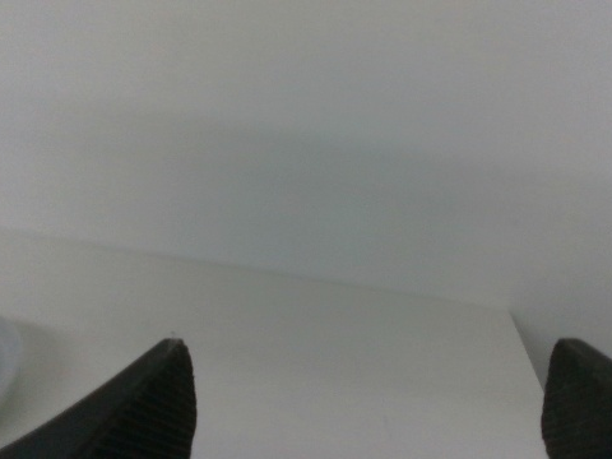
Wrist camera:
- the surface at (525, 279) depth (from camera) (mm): 664
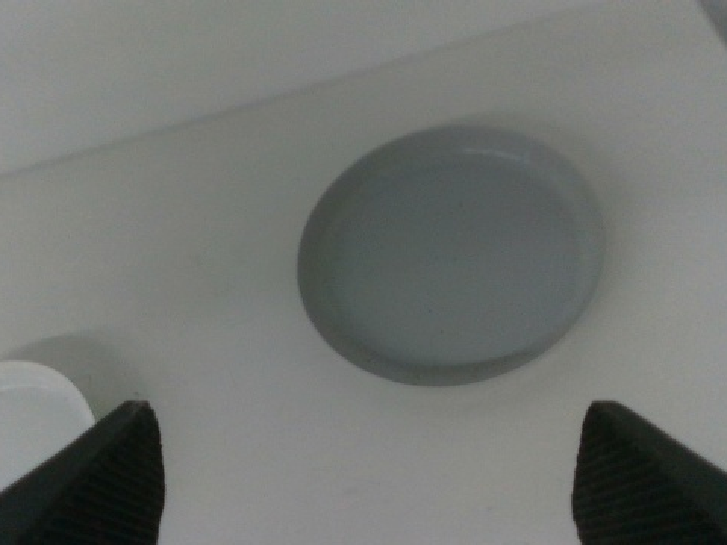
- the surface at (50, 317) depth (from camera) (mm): 505
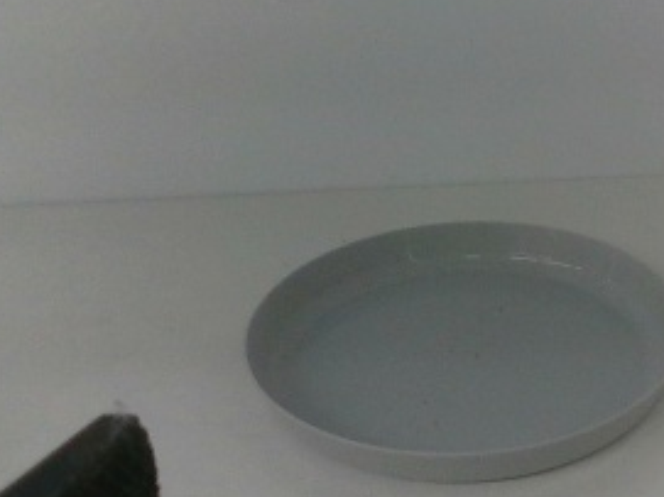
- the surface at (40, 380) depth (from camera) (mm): 505
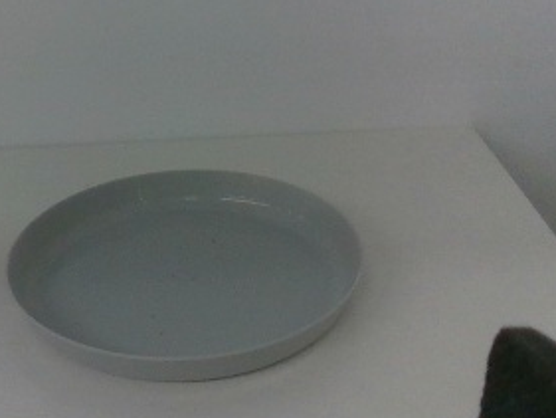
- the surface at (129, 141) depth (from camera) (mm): 652
